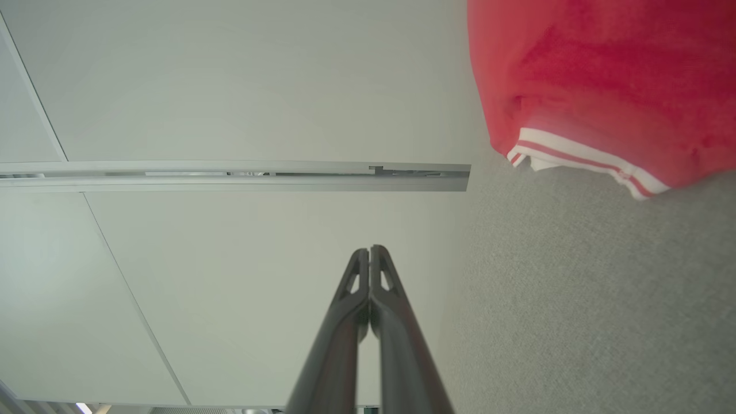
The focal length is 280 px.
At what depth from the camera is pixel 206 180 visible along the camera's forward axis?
25.99 inches

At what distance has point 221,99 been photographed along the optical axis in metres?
0.590

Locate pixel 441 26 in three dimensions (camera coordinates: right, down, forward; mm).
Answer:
(149, -354, 548)

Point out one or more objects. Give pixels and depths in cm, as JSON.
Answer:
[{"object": "red garment", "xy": [586, 80], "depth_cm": 14.8}]

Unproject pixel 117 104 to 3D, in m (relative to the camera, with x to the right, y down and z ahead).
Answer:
(-0.537, -0.218, 0.590)

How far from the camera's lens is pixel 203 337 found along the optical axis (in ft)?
2.983

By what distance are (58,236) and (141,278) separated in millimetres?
232

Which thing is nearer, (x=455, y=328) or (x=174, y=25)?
(x=455, y=328)

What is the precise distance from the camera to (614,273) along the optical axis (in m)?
0.158

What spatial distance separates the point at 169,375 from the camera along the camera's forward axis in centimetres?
98.8

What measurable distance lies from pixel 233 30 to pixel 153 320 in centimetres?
87.1

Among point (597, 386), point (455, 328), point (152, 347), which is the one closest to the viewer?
point (597, 386)

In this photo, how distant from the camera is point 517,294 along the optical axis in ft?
0.833

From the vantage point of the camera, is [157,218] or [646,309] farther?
[157,218]

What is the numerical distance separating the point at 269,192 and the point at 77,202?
482 mm

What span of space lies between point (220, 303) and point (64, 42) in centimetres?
72.0

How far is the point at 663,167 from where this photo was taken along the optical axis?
125 mm

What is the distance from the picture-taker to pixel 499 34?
193 millimetres
